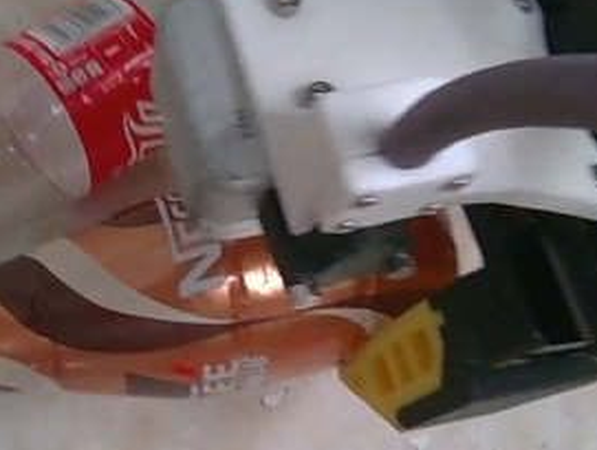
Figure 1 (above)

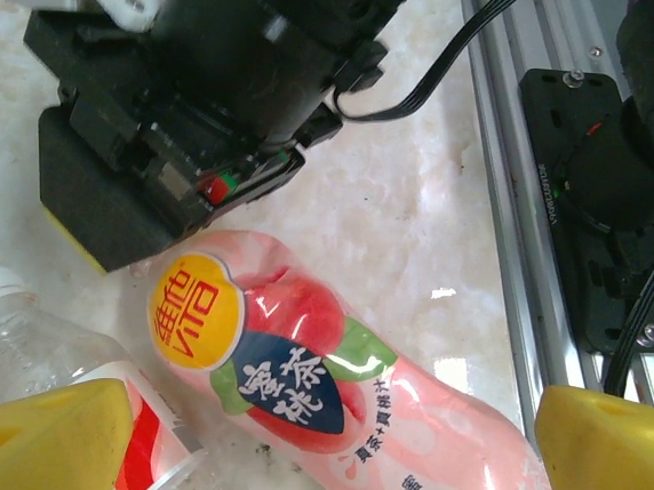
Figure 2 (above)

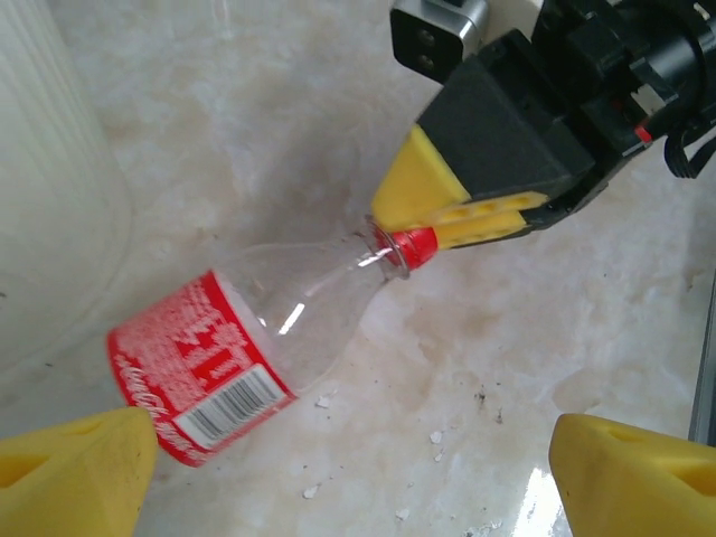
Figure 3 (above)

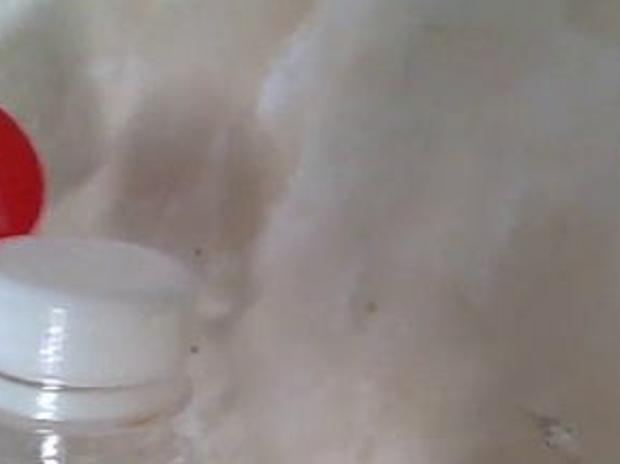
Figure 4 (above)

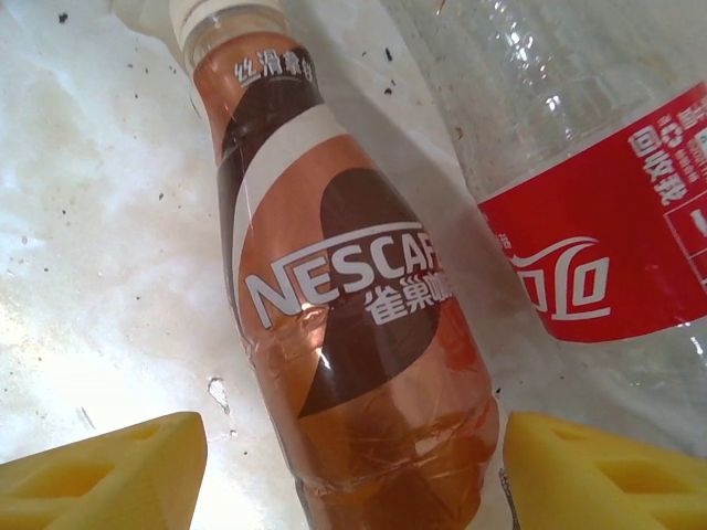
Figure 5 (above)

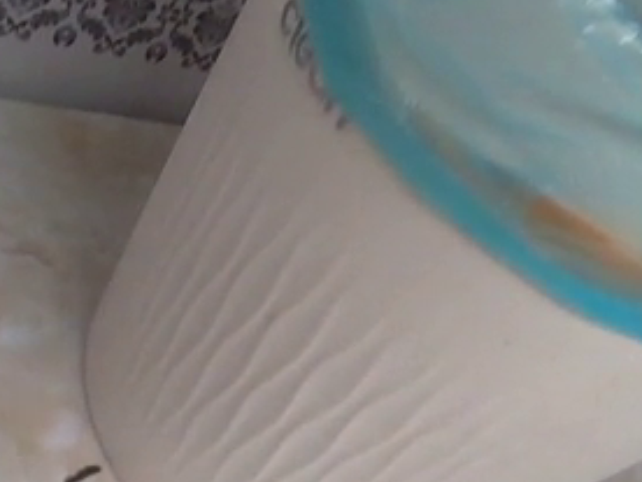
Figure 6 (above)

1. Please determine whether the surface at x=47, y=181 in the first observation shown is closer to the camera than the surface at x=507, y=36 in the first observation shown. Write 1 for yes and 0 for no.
0
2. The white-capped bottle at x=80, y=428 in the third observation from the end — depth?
11cm
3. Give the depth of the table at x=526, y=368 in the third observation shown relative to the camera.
30cm
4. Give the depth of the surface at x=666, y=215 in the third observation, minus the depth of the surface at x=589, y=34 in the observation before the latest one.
21cm
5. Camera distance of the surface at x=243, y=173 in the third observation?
36cm
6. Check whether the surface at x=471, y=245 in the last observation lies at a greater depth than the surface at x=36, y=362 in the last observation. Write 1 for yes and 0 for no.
0
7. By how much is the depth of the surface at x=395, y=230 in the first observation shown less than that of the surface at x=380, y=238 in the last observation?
10cm
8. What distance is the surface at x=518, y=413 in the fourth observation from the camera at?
11cm
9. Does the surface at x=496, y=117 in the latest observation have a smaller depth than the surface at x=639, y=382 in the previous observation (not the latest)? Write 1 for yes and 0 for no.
0
